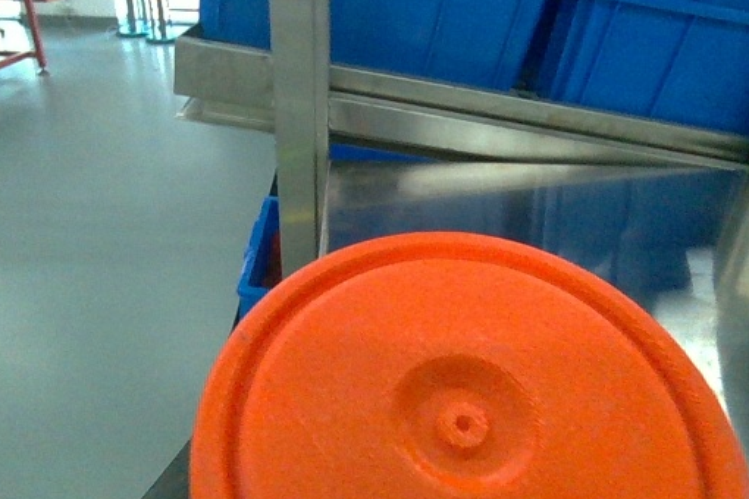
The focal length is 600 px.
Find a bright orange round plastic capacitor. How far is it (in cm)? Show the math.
Pixel: (444, 410)
Edges: (200, 411), (721, 411)
Size in the image = 721 - 200 = 521 px
Real size ≈ 5.8 cm
Depth = focal length × real size / size in the image = 600 × 5.8 / 521 = 6.7 cm
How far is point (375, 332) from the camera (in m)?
0.068
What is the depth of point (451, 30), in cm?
78.8
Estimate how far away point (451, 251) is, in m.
0.071
